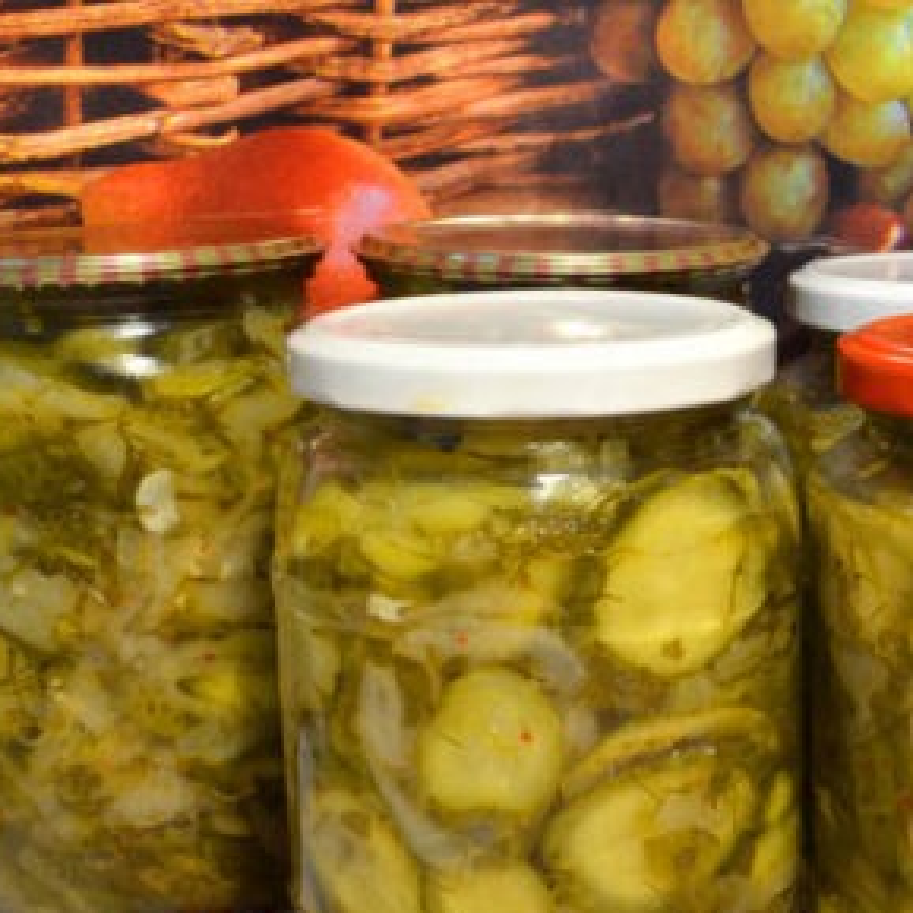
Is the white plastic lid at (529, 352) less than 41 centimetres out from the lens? No
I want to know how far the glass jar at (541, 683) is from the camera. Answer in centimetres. 59.9 centimetres
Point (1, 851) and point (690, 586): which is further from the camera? Point (1, 851)
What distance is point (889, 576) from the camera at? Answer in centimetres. 61.2 centimetres
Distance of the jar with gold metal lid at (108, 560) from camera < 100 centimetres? Yes
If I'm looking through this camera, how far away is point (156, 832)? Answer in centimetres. 69.5 centimetres
